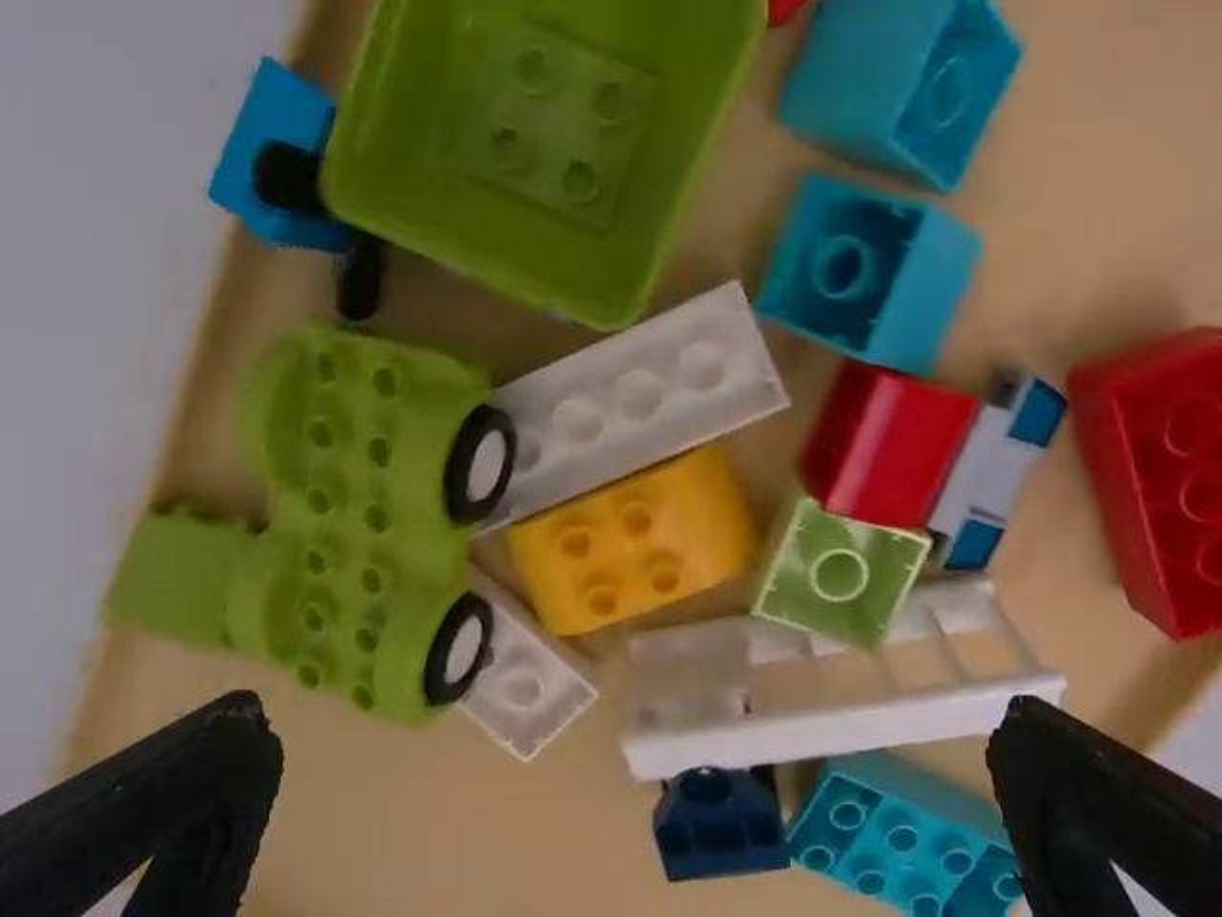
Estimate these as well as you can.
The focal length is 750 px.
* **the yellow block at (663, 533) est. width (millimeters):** 32
